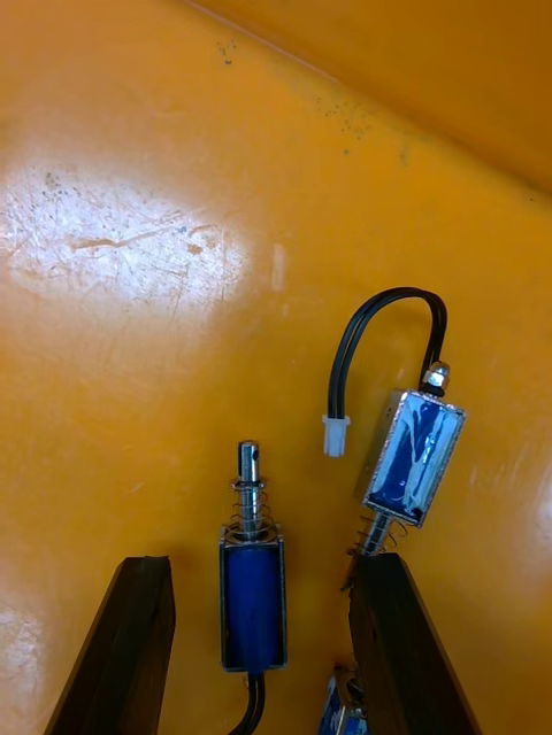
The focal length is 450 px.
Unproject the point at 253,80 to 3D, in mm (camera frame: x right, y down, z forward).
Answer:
(-3, -72, 117)

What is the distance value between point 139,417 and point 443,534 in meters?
0.086

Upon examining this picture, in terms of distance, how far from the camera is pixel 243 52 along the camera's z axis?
0.117m

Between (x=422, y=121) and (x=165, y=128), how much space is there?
0.067 metres

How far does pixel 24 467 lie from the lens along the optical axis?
11.3cm

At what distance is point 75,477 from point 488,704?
0.414 feet

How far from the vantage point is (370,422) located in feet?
0.392

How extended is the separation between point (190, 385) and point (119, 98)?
76 mm

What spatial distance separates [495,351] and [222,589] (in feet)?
0.304

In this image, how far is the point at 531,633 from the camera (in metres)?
0.122

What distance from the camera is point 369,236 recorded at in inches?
4.71

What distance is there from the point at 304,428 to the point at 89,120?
0.097 meters

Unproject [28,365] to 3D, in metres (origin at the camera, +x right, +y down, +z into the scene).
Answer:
(-0.060, 0.002, 0.113)

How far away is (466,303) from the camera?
0.121m

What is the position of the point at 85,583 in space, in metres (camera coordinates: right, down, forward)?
(-0.046, 0.058, 0.114)

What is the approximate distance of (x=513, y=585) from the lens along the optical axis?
0.400ft

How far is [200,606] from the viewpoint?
4.57 inches

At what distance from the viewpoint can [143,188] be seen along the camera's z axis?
116 millimetres
